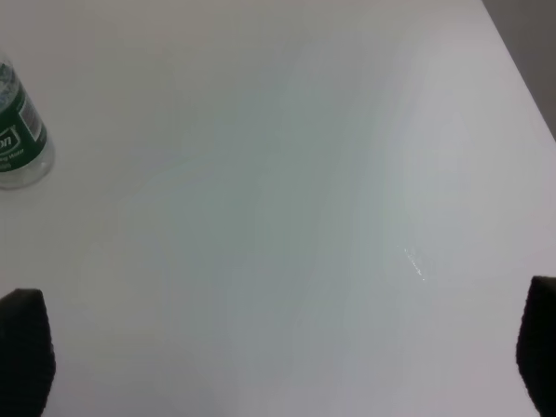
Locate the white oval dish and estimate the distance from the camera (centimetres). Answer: I don't see any white oval dish in this image.
